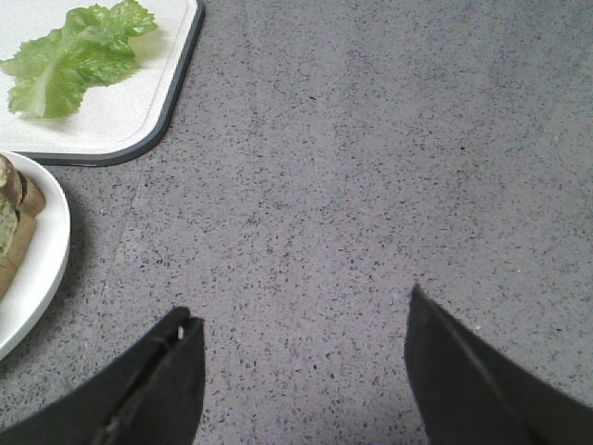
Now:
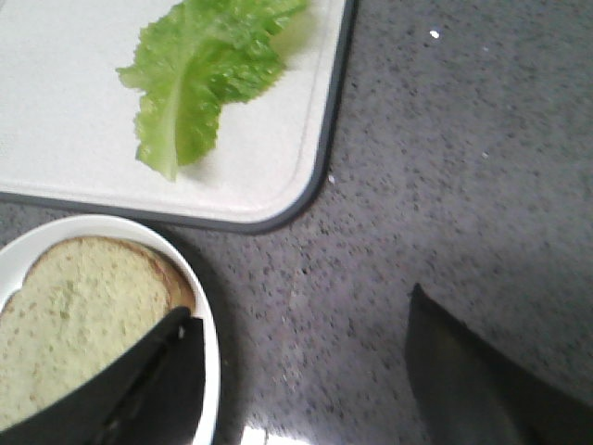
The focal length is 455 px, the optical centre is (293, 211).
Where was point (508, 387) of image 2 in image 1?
on the gripper
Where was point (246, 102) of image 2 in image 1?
[107, 86]
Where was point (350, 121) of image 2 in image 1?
[188, 100]
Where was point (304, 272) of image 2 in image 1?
[146, 185]
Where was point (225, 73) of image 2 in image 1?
[92, 68]
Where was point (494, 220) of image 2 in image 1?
[282, 149]
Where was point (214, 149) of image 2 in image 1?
[77, 113]
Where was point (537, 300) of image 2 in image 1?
[307, 187]
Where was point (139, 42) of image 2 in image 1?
[19, 50]
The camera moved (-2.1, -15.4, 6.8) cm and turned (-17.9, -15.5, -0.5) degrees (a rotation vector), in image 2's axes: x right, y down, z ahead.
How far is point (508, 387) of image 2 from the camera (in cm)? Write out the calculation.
Same point in image 1: it moves with the camera, so can't triangulate
Depth ≈ 7.4 cm
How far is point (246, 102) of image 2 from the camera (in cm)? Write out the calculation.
Same point in image 1: (107, 86)
Lens distortion: small
With the camera's turn undone = (107, 86) rotated by (17.9, 15.5, 0.5) degrees = (226, -72)
Shift in y = -72 − 102 = -174 px
Pixels from centre = -72 − 211 = -283 px
Depth = (focal length × move down − pixels from centre × move ahead) / shift = (455 × (-15.4) − (-283) × 6.8) / (-174) = (-7007 − (-1924.4)) / (-174) = -5082.6 / (-174) = 29.2 cm
